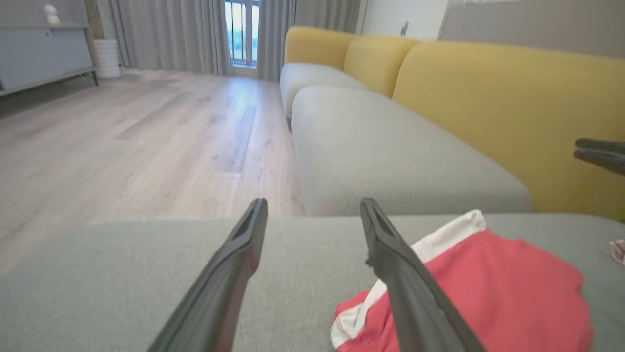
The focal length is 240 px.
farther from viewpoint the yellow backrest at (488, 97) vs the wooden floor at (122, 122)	wooden floor
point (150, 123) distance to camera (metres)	1.50
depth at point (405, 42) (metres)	1.46
